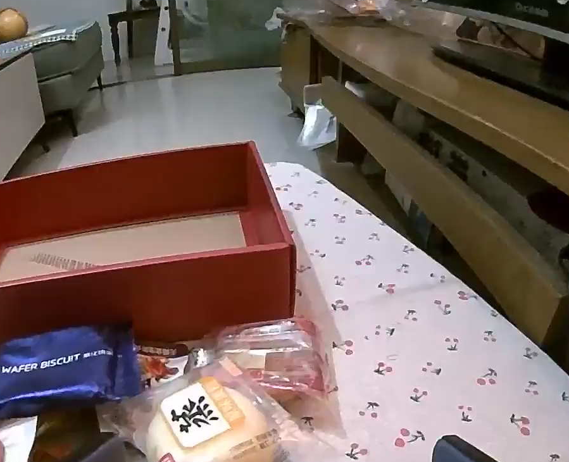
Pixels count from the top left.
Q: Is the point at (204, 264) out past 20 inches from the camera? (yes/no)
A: no
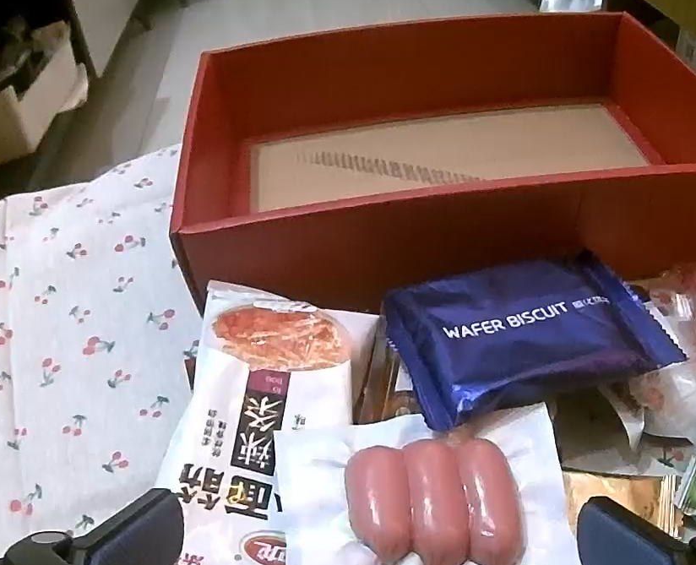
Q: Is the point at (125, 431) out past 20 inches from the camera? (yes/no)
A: no
